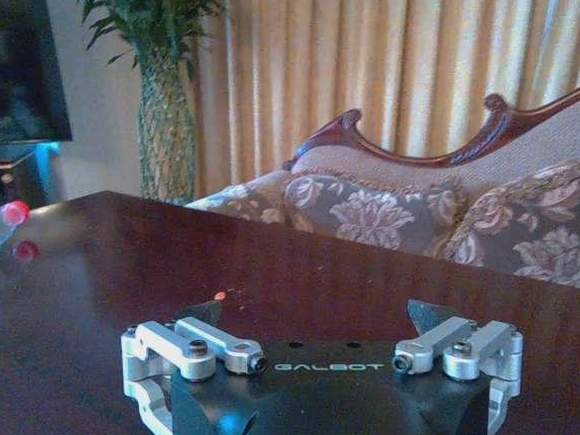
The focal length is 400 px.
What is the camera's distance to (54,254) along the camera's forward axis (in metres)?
0.540

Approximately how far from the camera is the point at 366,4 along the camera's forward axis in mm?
2018

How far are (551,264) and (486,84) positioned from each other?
1056 millimetres

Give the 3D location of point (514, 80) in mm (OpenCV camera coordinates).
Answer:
(1032, -631, 1781)

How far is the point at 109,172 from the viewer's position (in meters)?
2.747

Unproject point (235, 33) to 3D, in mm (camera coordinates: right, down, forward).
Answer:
(-339, -1144, 2450)

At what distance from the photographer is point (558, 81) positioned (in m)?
1.716

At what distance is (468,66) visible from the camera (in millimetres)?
1882

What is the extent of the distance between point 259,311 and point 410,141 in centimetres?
192.2

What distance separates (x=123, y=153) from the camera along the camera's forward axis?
9.248ft

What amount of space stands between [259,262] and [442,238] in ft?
3.497

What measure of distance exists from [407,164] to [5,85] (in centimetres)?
202.7

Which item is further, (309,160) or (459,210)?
(309,160)

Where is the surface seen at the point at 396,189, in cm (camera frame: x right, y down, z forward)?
(41.1, -10.9, 151.4)

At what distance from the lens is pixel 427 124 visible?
6.726ft

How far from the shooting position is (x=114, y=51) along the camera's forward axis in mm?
2620

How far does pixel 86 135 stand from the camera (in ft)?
8.401

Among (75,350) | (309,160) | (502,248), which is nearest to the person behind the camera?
(75,350)

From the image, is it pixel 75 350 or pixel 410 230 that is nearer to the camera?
pixel 75 350

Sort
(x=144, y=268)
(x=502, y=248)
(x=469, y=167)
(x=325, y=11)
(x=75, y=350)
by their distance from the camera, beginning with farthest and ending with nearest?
(x=325, y=11), (x=469, y=167), (x=502, y=248), (x=144, y=268), (x=75, y=350)

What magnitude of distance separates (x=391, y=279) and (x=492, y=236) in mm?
961

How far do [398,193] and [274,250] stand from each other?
3.444ft

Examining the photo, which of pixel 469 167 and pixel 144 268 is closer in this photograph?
pixel 144 268
